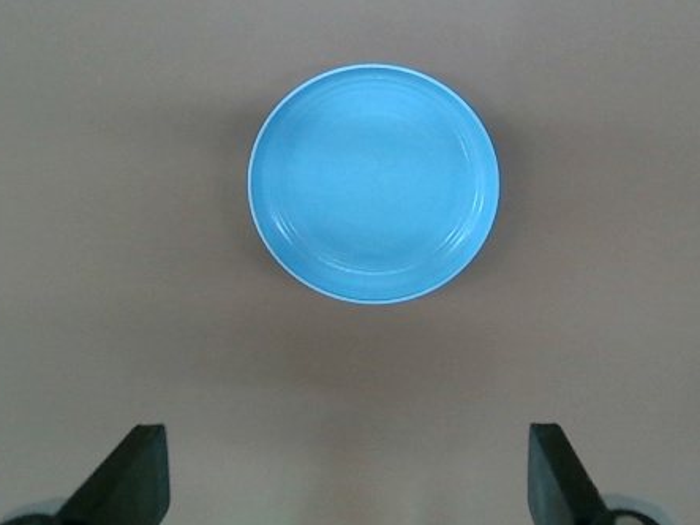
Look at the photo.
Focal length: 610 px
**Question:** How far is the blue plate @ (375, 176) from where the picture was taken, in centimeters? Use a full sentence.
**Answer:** The blue plate @ (375, 176) lies at roughly 49.8 centimeters from the camera.

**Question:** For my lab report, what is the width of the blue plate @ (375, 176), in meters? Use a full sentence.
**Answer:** The blue plate @ (375, 176) has a width of 0.197 meters.

